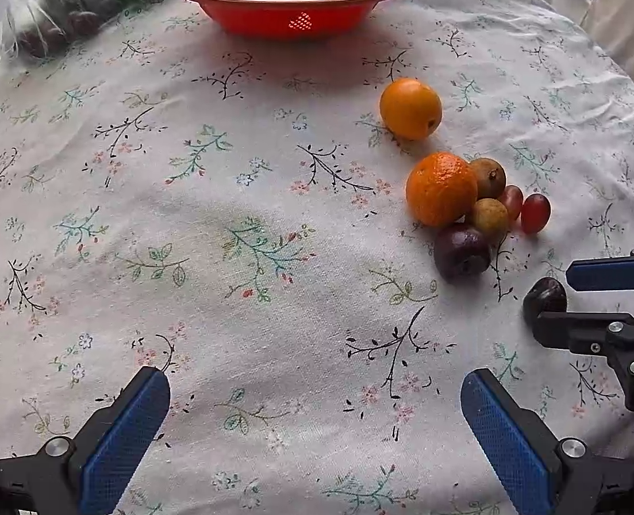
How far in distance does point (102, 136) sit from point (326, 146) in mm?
151

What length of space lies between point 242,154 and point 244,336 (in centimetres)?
10.5

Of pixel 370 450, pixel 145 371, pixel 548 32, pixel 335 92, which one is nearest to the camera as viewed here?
pixel 145 371

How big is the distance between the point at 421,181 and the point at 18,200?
25.8 cm

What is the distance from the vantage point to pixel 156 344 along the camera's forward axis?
15.6 centimetres

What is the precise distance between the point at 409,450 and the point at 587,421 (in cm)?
12.3

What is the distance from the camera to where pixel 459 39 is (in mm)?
266

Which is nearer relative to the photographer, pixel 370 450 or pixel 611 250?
pixel 370 450

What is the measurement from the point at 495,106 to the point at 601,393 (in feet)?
0.73

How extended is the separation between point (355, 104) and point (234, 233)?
0.398 ft

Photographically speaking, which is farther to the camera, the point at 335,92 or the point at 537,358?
the point at 335,92

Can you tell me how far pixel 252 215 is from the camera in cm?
18.1

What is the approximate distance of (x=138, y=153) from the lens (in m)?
0.19

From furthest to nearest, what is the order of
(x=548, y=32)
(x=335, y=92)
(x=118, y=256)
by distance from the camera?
(x=548, y=32), (x=335, y=92), (x=118, y=256)

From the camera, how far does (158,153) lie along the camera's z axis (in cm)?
19.5

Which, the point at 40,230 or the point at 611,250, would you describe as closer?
the point at 40,230

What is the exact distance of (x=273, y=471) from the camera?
140 millimetres

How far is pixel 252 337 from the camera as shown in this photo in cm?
16.0

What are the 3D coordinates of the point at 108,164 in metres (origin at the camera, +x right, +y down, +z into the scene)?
(-0.130, -0.060, 0.190)

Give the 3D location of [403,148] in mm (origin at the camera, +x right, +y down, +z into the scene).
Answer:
(54, -69, 211)

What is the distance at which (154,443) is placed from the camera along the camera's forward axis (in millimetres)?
139

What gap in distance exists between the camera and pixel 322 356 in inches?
6.32

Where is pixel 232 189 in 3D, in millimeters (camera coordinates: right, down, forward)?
(-46, -37, 188)
